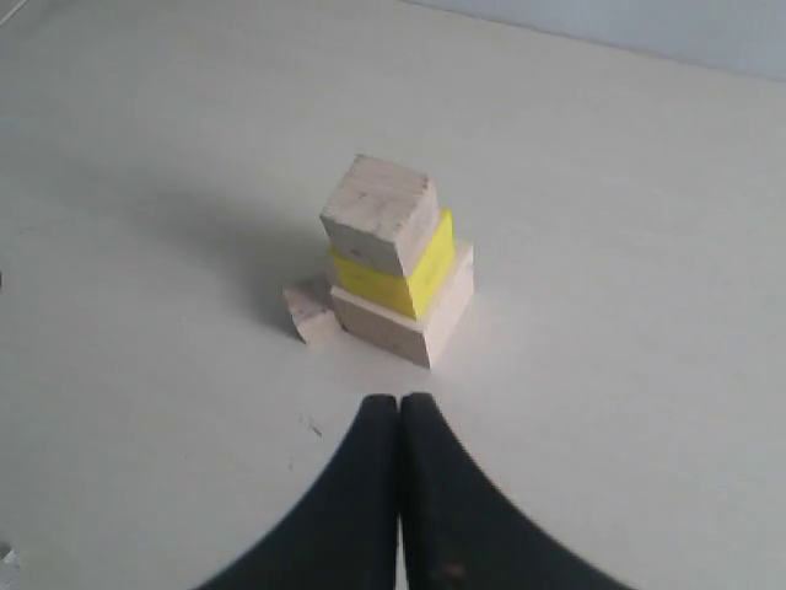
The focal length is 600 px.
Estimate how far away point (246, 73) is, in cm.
70.6
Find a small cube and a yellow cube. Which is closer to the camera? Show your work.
Small cube: at (381, 215), depth ≈ 34.1 cm
Yellow cube: at (405, 295), depth ≈ 39.6 cm
Compare the depths: 34.1 < 39.6
Closer to the camera: small cube
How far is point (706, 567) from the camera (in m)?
0.399
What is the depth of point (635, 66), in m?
0.627
